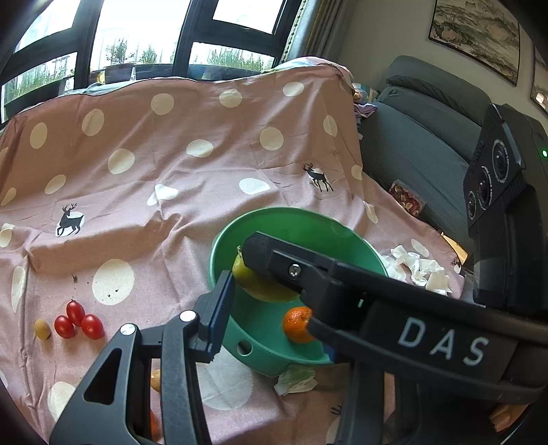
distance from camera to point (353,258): 275 mm.
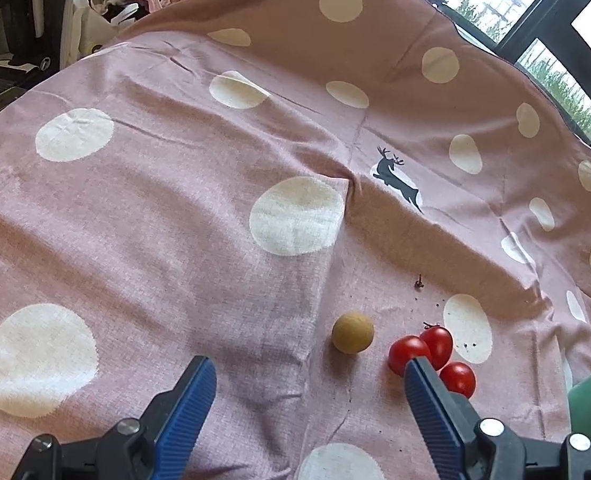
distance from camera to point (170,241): 193 mm.
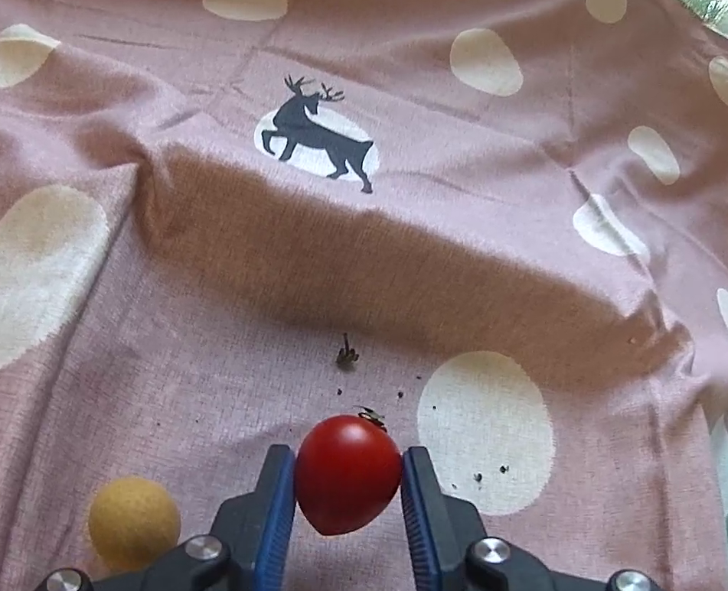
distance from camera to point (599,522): 165 mm.
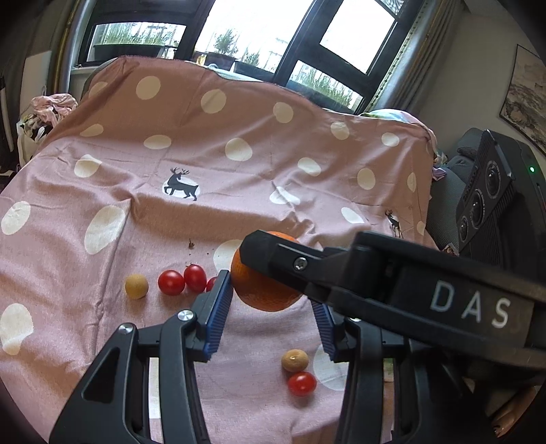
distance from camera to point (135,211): 232 mm.
